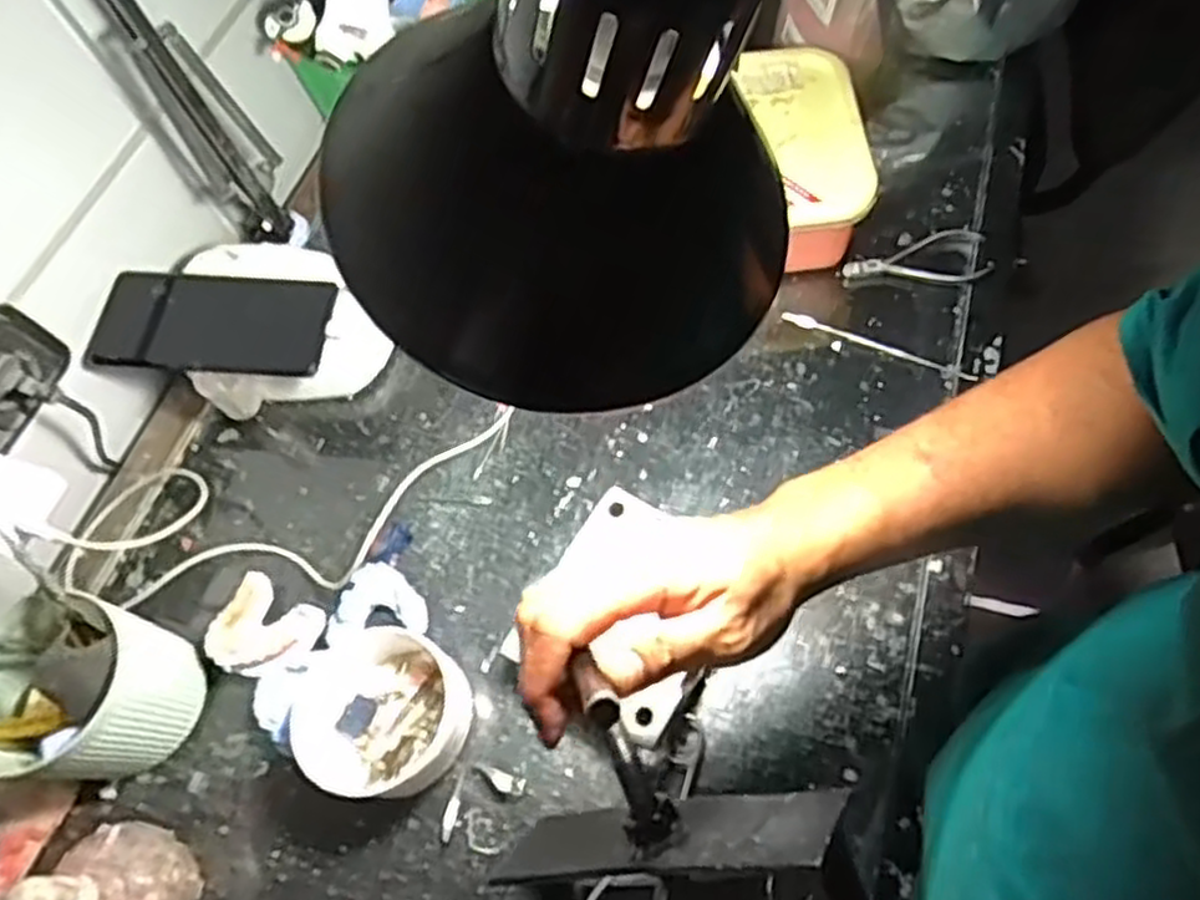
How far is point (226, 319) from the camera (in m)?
0.639
